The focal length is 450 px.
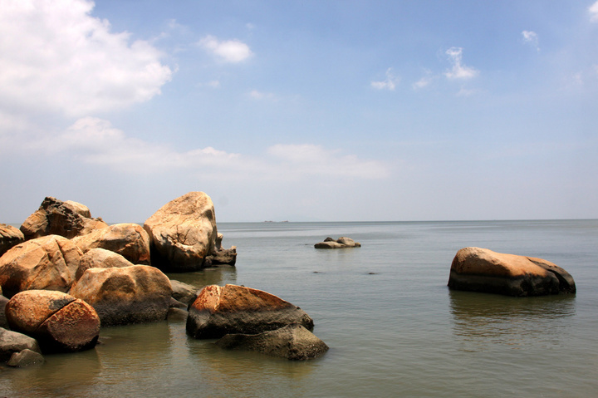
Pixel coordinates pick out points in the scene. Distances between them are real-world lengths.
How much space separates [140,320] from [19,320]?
3354 millimetres

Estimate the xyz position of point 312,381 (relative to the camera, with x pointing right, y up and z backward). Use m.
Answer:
(0.24, -3.26, -7.95)

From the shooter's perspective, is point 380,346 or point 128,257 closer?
point 380,346

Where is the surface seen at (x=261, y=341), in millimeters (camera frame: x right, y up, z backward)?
(-820, -3098, -9672)

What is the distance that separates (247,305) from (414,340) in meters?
4.09

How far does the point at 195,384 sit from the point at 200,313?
329cm

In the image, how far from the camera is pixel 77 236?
72.5 ft

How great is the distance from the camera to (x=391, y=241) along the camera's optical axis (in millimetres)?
58562

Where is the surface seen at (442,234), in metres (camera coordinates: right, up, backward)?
(25.36, -6.32, -78.94)

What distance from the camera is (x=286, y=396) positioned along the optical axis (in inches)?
287

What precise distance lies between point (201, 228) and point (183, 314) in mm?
11837

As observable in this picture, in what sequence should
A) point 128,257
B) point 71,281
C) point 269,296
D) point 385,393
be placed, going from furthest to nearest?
point 128,257
point 71,281
point 269,296
point 385,393

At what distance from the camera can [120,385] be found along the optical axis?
7.78 metres

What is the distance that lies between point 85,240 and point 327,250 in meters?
25.2

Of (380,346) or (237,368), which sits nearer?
(237,368)

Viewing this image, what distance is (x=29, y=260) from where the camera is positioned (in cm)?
1304

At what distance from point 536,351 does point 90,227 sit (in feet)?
73.2

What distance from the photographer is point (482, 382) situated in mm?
7883

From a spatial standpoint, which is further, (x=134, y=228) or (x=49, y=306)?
(x=134, y=228)

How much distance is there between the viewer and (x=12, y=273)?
12.8 meters

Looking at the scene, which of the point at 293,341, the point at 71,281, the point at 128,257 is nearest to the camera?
the point at 293,341

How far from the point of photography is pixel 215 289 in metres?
11.3

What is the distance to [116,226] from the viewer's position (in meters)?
20.3
